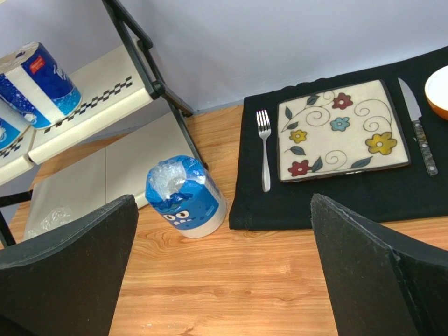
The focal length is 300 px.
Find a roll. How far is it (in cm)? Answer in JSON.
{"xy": [27, 78], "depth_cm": 47.4}
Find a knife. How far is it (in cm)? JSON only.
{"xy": [409, 96], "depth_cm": 54.8}
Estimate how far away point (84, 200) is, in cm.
70.4
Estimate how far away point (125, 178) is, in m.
0.698
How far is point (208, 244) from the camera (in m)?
0.540
